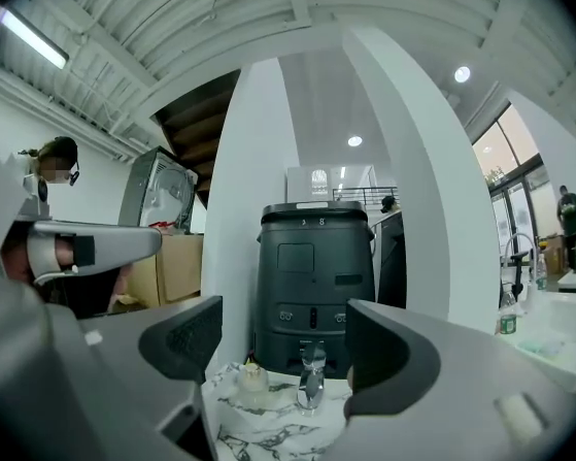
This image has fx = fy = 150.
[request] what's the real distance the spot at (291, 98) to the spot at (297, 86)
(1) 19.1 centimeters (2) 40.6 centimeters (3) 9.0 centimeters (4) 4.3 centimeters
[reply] 2
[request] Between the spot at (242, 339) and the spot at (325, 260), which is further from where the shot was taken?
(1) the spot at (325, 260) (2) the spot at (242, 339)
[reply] 2
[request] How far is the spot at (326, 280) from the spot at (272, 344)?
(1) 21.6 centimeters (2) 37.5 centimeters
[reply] 2
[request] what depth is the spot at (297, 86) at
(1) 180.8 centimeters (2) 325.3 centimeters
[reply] 2
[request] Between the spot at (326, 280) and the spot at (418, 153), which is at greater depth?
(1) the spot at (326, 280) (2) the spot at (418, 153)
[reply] 1
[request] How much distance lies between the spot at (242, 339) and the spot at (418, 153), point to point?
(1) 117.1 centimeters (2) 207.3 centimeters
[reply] 1
